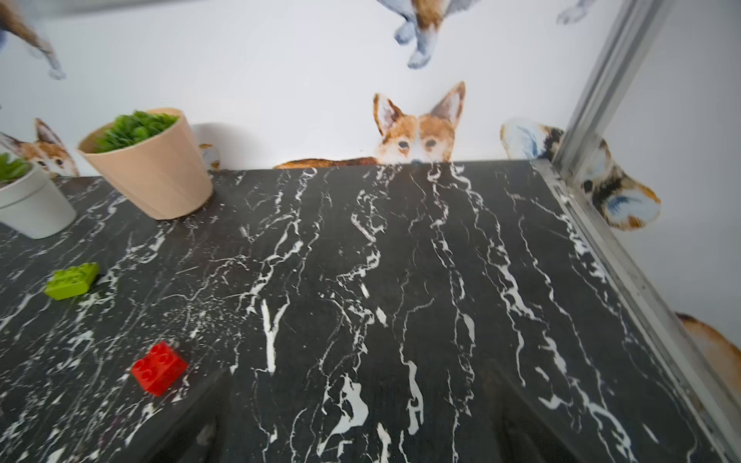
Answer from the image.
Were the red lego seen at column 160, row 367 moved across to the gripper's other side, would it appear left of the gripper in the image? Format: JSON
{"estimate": "no"}
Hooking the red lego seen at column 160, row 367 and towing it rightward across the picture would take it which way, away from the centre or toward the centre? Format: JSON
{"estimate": "toward the centre"}
